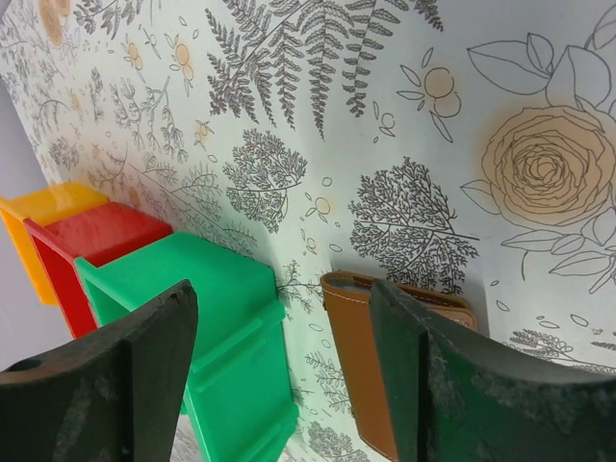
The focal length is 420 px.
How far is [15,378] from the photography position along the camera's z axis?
0.06 m

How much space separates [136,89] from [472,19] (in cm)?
23.1

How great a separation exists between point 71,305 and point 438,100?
369 millimetres

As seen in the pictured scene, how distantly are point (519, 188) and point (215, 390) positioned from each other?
181 mm

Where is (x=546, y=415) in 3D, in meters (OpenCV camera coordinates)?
(0.028, 0.022, 0.050)

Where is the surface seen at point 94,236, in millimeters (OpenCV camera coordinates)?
(-166, 4, 314)

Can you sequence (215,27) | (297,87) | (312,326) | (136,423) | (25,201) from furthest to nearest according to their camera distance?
(25,201) > (312,326) > (215,27) > (297,87) > (136,423)

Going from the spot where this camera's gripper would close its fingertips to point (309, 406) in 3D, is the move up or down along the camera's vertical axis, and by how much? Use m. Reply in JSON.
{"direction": "down", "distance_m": 0.104}

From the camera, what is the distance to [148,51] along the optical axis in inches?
10.02

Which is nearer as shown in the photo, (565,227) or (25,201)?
(565,227)

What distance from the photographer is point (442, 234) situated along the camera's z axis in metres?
0.17

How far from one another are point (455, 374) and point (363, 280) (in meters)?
0.12

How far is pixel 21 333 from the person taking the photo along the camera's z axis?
0.60m

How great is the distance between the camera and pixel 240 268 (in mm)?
253

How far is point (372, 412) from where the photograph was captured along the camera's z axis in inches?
8.56

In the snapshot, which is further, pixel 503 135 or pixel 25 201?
pixel 25 201

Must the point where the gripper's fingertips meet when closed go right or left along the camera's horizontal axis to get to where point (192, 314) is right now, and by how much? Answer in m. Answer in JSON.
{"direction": "left", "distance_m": 0.030}

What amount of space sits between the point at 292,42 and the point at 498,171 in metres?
0.10

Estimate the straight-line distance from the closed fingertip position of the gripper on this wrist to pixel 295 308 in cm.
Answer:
11.0

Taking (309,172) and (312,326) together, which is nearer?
(309,172)

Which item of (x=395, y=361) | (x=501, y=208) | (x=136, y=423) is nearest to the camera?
(x=136, y=423)

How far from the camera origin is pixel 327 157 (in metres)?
0.19

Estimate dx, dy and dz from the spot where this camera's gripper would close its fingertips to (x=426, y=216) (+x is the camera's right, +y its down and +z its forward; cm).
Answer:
(5.6, -2.6, 1.9)

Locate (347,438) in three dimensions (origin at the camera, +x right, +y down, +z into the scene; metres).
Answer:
(0.026, 0.138, 0.275)

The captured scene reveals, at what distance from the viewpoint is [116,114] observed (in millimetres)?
319

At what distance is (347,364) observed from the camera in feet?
0.71
